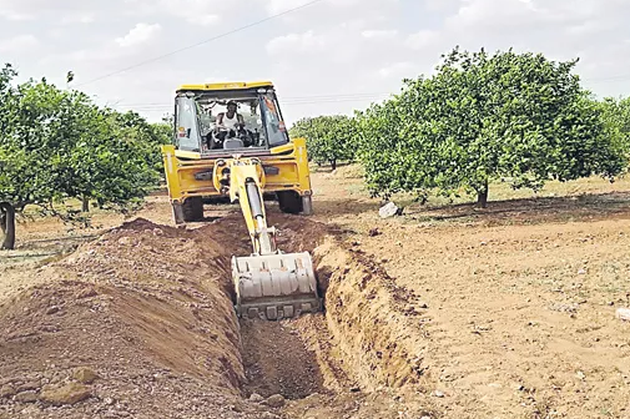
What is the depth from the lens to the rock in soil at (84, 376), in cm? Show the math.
Edge pixels: (73, 370), (97, 378)
Real size across the line of sight ≈ 16.8 cm
Apparent size = √((97 − 73)² + (378 − 370)²) = 25 px
Focal length ≈ 720 px
Distance = focal length × real size / apparent size = 720 × 16.8 / 25 = 483.8 cm
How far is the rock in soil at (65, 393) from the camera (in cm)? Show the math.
Edge pixels: (41, 400), (91, 387)
Real size across the line of sight ≈ 31.4 cm
Apparent size = √((91 − 41)² + (400 − 387)²) = 52 px
Distance = focal length × real size / apparent size = 720 × 31.4 / 52 = 434.8 cm
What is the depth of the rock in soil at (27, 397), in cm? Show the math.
Edge pixels: (14, 397), (38, 396)
Real size across the line of sight ≈ 14.4 cm
Apparent size = √((38 − 14)² + (397 − 396)²) = 24 px
Distance = focal length × real size / apparent size = 720 × 14.4 / 24 = 432.0 cm
